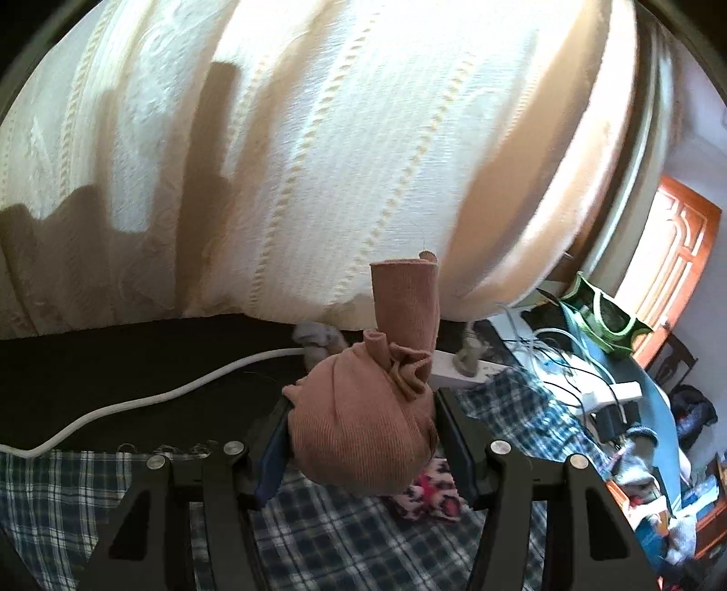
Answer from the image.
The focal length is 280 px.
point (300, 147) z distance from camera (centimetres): 15
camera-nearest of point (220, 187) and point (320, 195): point (320, 195)
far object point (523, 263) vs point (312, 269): point (523, 263)
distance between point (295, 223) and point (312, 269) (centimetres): 4
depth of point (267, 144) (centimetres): 15
